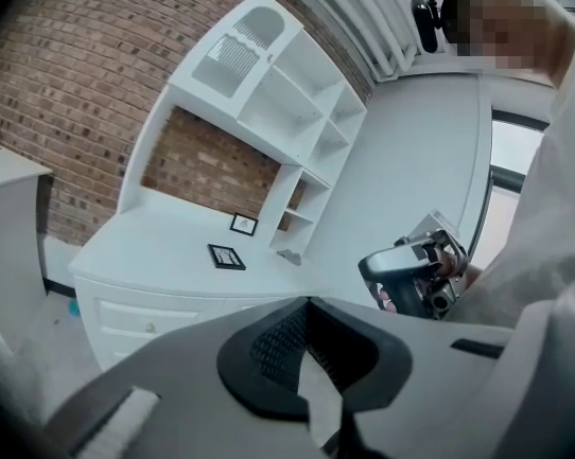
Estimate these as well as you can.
The range from the camera to pixel 261,212 is 41.4 inches.
Pixel 391,222 sits 38.0 inches from the camera.
The photo places pixel 260,219 at a depth of 40.8 inches.
The distance between the lens and pixel 160,215 is 26.2 inches.
The distance between the lens and pixel 218,147 is 33.2 inches.
A string stretched from pixel 218,147 to pixel 160,215 would measure 19.1 inches.
